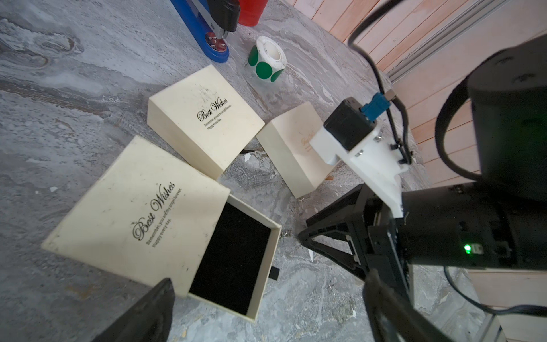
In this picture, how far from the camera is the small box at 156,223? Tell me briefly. The z-distance from the camera to the small box at 156,223 is 125mm.
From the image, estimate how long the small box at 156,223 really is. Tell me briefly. The longest measurement of the small box at 156,223 is around 136mm.
